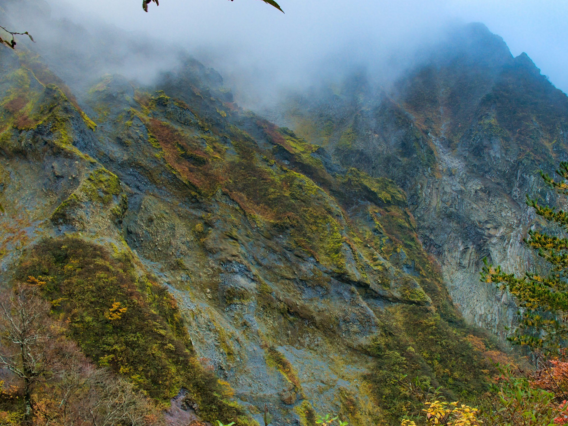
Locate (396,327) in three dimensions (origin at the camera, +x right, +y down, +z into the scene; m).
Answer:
(10.68, 10.80, 37.97)

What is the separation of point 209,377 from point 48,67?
4112 centimetres

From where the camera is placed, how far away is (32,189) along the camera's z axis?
31.2 meters

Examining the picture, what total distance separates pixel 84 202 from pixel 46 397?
18.1 metres

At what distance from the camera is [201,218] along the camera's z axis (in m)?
37.7

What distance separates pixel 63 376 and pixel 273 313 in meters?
19.2

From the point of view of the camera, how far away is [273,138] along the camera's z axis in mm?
56962

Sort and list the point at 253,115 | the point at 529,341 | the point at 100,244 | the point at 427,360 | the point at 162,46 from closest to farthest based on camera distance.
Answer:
the point at 529,341 → the point at 100,244 → the point at 427,360 → the point at 253,115 → the point at 162,46

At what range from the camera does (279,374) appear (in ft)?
93.5

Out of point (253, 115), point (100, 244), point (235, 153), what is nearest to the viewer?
point (100, 244)

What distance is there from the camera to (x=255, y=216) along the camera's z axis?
40.7 m

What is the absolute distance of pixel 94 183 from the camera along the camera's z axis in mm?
32398

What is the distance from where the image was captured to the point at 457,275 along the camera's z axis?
53522 millimetres

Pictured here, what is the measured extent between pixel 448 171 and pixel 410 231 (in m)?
15.9

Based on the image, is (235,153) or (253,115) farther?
(253,115)

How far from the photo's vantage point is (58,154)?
109 feet

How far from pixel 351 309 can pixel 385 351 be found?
191 inches

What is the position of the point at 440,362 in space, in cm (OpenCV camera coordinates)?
(1400, 1328, 3512)

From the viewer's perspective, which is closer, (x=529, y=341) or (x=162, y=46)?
(x=529, y=341)

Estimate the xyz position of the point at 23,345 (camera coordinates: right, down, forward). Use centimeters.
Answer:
(-892, 463, 1509)

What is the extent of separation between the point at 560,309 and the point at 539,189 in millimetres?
55209

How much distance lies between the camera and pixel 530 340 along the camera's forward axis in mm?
12459
